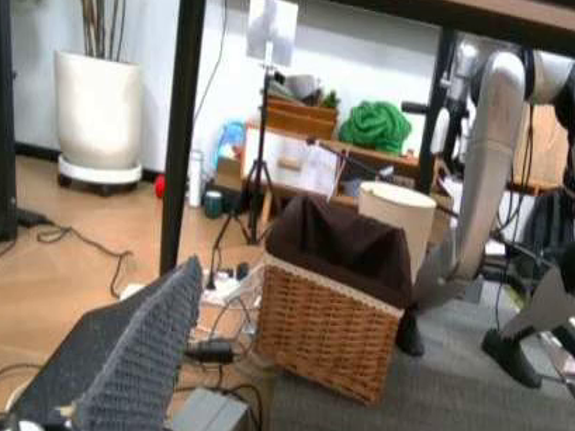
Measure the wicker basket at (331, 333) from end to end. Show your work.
Physical size ~ 28.7 cm
Opposite edges: (262, 306), (390, 357)
Size in pixels = sqrt((390 - 262)**2 + (357 - 306)**2) = 138 px
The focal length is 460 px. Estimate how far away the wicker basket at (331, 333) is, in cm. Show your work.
Depth = focal length * physical size / size in pixels = 460 * 28.7 / 138 = 95.7 cm
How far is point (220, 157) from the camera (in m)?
2.330
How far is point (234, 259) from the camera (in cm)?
188.8
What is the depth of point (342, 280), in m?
0.943
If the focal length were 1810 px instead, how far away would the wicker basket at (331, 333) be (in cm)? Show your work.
Depth = focal length * physical size / size in pixels = 1810 * 28.7 / 138 = 376.4 cm
